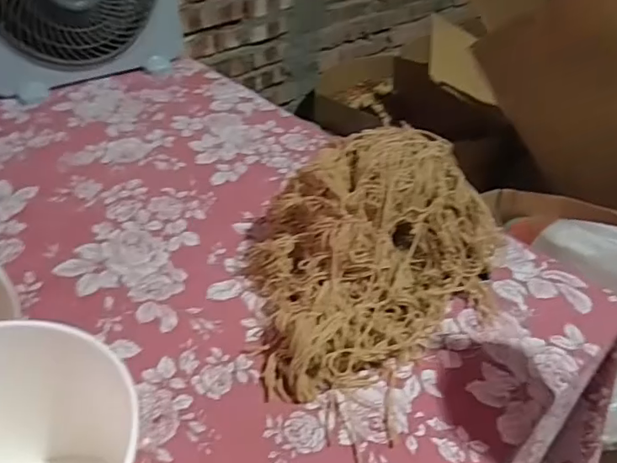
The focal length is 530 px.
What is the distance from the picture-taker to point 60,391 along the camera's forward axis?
342 millimetres

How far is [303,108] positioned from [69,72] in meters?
0.85

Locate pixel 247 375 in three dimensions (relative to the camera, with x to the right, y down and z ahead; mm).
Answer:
(-52, 120, 446)

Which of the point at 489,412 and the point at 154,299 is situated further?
the point at 154,299

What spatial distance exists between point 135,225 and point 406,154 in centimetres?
31.2

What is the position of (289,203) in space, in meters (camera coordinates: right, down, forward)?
(-0.018, -0.027, 0.500)

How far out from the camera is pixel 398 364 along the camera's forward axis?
1.496ft

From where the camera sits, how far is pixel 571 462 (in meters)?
0.62

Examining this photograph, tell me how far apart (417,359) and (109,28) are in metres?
0.72

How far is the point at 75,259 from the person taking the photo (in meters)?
0.55

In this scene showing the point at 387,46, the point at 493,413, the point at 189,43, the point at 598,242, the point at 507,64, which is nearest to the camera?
the point at 493,413

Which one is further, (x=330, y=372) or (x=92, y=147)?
(x=92, y=147)

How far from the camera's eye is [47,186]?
0.66 m

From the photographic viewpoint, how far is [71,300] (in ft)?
1.67

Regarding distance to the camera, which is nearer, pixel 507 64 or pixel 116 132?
pixel 116 132

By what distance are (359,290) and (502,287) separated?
0.17 meters

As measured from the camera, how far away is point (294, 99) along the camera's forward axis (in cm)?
158.3

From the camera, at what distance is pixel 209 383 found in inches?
17.34

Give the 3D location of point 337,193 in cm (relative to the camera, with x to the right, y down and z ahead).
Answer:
(2.7, -3.5, 48.4)

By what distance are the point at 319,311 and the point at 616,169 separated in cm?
82.4

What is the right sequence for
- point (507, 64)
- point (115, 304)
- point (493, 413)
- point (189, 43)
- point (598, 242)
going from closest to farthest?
point (493, 413) < point (115, 304) < point (598, 242) < point (507, 64) < point (189, 43)

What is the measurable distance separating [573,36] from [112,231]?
0.92 meters

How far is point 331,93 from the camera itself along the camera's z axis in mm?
1640
